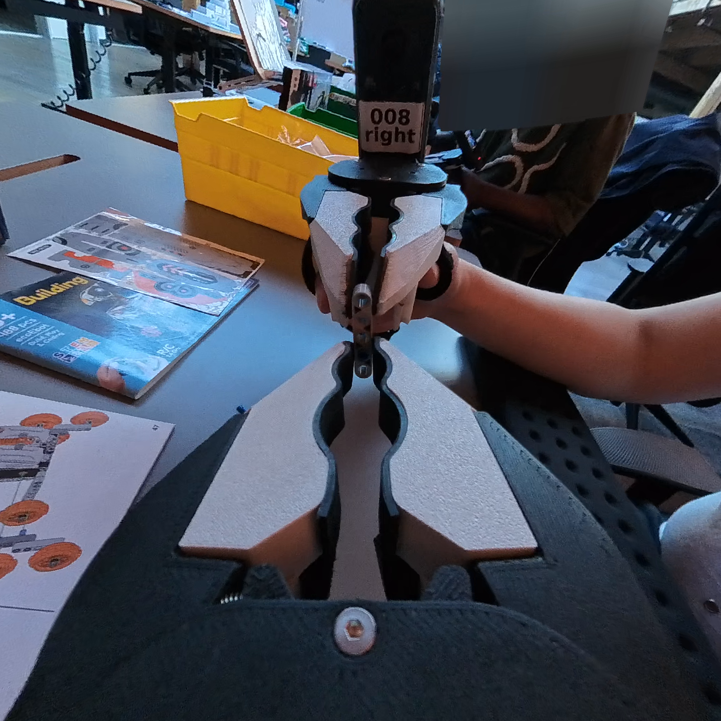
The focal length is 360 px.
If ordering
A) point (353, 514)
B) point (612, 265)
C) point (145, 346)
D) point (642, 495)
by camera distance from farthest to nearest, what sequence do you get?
1. point (612, 265)
2. point (642, 495)
3. point (145, 346)
4. point (353, 514)

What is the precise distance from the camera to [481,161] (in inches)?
40.46

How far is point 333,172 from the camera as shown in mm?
220

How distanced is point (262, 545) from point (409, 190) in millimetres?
202

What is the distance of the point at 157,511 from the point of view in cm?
7.0

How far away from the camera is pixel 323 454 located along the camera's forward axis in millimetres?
82

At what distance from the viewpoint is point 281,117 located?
1.882 ft

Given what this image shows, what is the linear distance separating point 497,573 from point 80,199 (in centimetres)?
51.2

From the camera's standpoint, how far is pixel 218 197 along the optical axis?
470mm

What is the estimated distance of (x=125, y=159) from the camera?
0.52 meters

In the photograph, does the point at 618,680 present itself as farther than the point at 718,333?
No

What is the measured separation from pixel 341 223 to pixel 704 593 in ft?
1.42

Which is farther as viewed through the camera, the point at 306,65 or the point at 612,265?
the point at 612,265

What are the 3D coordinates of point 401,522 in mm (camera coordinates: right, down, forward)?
(8, 31, 68)

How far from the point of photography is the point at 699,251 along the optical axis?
48.74 inches

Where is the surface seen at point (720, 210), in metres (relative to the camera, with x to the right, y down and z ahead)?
(1.135, -0.469, 1.156)

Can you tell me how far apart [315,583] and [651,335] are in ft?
1.14

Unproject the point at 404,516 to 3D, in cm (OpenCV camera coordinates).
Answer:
(0.8, 3.0, 6.8)

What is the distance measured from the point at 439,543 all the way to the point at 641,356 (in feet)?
1.17

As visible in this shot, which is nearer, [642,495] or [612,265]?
[642,495]

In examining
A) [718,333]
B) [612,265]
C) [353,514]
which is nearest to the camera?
[353,514]

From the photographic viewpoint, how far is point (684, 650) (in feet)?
0.59

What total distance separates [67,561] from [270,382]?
149 mm
